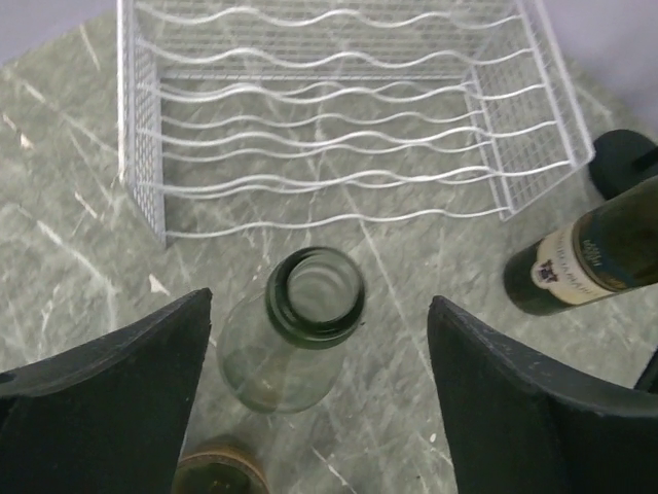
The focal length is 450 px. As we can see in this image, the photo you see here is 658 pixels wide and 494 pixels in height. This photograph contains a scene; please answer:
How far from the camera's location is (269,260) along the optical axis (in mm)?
442

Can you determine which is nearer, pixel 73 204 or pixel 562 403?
pixel 562 403

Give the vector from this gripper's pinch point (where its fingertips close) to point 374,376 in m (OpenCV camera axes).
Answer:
(0.048, 0.105, 0.274)

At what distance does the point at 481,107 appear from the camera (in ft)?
1.759

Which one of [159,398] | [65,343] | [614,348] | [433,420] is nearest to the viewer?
[159,398]

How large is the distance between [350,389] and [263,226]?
0.180 meters

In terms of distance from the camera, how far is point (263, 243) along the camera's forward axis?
447mm

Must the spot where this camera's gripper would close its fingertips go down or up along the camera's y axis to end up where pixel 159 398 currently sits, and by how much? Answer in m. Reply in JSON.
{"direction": "down", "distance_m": 0.018}

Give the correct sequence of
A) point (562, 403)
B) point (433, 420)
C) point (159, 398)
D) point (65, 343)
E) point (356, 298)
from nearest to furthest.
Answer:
point (562, 403), point (159, 398), point (356, 298), point (65, 343), point (433, 420)

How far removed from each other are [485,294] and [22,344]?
441 mm

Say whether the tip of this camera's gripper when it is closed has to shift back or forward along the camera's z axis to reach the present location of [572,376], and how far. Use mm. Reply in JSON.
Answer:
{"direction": "back", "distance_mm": 67}

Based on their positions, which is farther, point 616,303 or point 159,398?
point 616,303

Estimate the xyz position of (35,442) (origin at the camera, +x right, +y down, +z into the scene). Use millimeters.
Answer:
(-42, 28, 64)

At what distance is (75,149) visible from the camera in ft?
1.455

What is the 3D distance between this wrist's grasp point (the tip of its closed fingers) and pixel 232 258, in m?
0.301

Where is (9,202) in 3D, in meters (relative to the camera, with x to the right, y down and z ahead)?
(-0.299, -0.042, 0.416)

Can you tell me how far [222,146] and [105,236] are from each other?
14.7cm

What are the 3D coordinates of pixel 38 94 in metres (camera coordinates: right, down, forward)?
(-0.297, -0.156, 0.456)

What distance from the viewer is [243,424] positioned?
0.390m

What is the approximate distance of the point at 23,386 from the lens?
72 millimetres

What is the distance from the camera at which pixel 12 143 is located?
1.426 feet

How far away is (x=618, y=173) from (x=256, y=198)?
0.442 metres

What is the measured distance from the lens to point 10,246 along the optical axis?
1.325 feet

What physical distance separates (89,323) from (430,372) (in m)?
0.319

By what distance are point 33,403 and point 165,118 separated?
1.447 ft

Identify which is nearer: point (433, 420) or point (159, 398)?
point (159, 398)

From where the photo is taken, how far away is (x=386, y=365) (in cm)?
42.8
